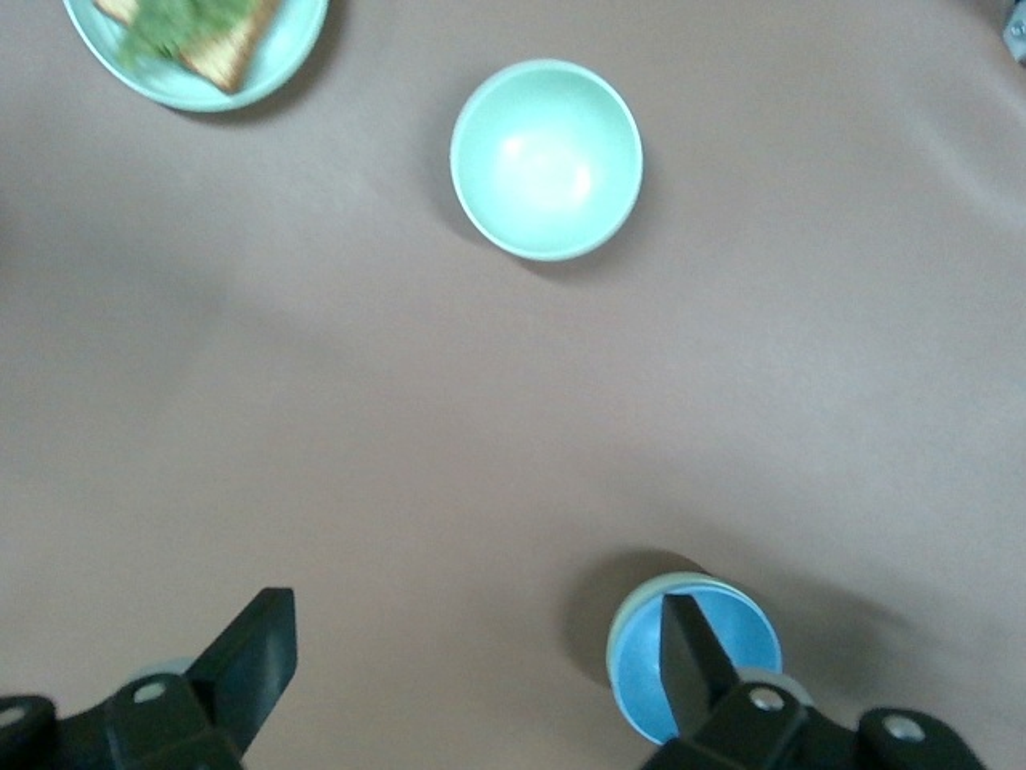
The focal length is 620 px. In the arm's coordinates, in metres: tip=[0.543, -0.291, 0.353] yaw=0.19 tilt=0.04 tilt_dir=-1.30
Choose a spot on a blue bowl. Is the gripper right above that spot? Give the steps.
Blue bowl: at (547, 143)
Spot straight below the gripper: (505, 413)
Gap right in the image ~ 0.038 m
Gap up in the image ~ 0.212 m
Image right, in the arm's axes = (cos(yaw), sin(yaw)) = (cos(0.19), sin(0.19)) = (0.982, 0.189)
Image up, in the arm's axes = (-sin(yaw), cos(yaw)) = (-0.189, 0.982)
Move = gap right * image right + gap up * image up = 0.038 * (0.982, 0.189) + 0.212 * (-0.189, 0.982) = (-0.003, 0.215) m
New position = tip + move = (0.543, -0.291) + (-0.003, 0.215) = (0.540, -0.076) m
Distance to move = sqrt((-0.003)**2 + 0.215**2) = 0.215 m
Lined up (within 0.02 m)? 0.215 >= 0.02, so no
